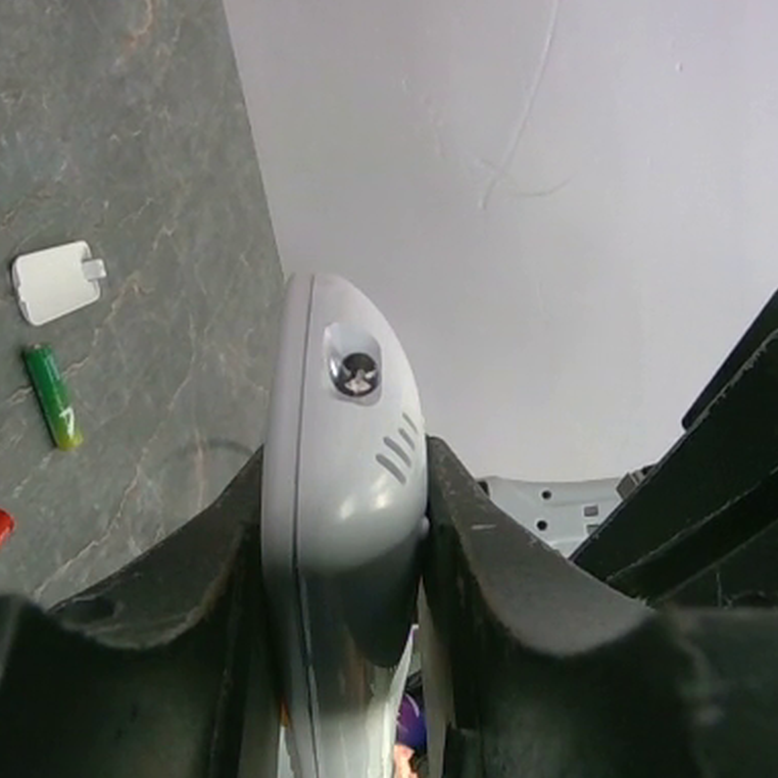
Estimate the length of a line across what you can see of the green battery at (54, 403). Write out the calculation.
Actual span ≈ 4.4 cm
Edge pixels: (34, 345), (71, 449)
Span in pixels = sqrt((71 - 34)^2 + (449 - 345)^2) = 110 px
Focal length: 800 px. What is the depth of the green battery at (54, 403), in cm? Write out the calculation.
Depth = focal length * actual span / span in pixels = 800 * 4.4 / 110 = 32.0 cm
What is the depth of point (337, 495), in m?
0.09
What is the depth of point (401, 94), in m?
0.70
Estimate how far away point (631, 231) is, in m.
0.72
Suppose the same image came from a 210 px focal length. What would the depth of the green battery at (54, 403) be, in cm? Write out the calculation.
Depth = focal length * actual span / span in pixels = 210 * 4.4 / 110 = 8.4 cm
